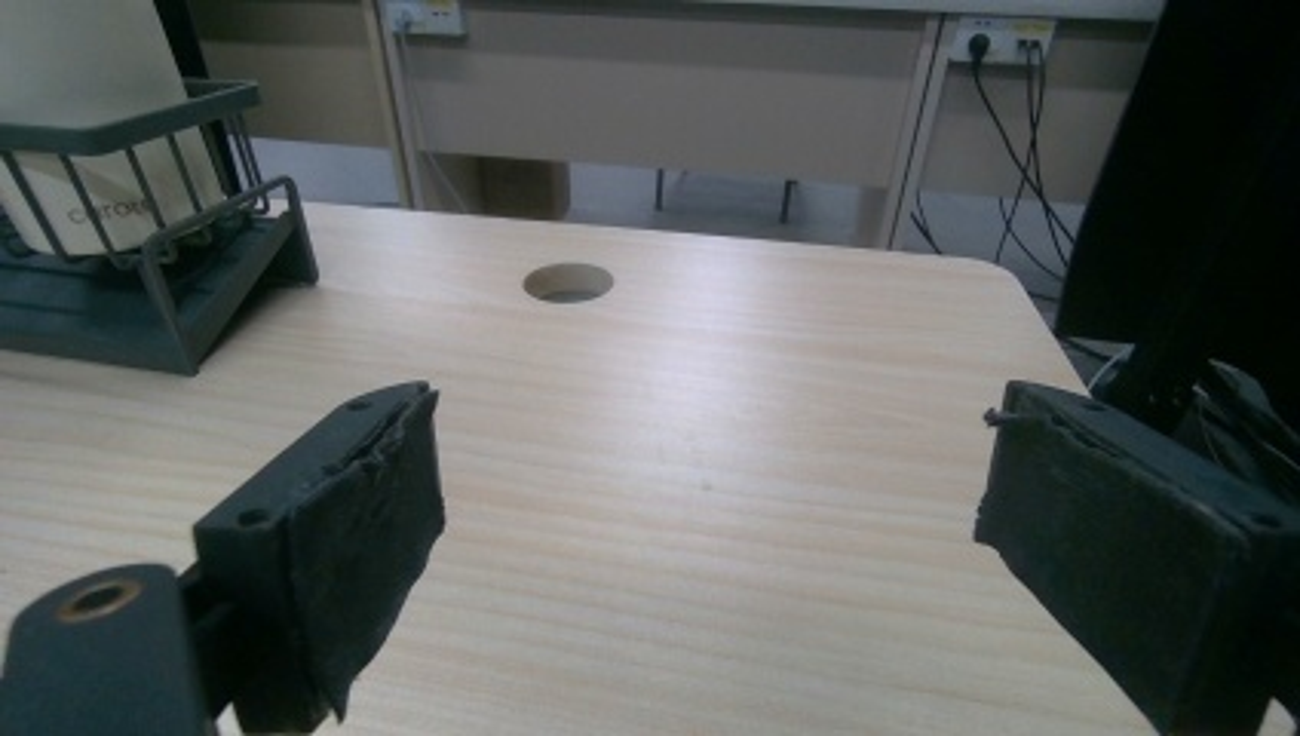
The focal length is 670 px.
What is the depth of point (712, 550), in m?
0.212
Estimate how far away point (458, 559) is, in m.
0.207
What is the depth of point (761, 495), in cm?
23.4
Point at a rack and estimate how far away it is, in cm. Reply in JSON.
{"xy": [133, 305], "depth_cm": 30.0}
